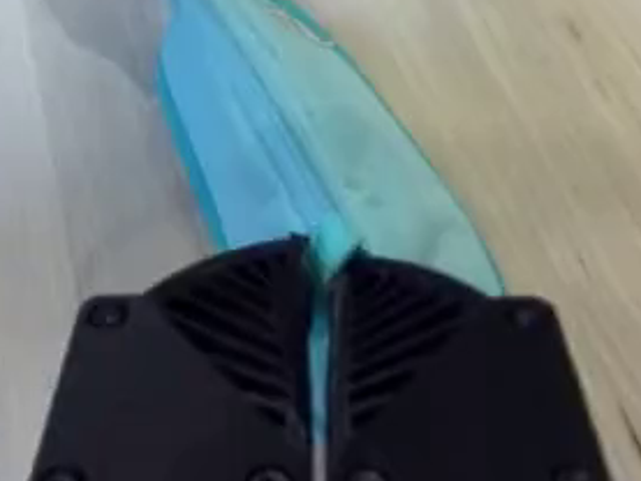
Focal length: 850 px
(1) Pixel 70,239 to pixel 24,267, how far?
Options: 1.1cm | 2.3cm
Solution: 2.3cm
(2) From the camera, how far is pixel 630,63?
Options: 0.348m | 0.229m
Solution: 0.348m
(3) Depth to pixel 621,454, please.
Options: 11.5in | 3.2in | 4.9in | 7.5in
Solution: 11.5in
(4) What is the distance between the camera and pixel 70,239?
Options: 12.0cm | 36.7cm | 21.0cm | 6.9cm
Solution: 36.7cm
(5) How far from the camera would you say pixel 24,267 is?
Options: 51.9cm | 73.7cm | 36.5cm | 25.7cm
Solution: 36.5cm
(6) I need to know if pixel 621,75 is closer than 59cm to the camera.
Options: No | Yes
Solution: Yes
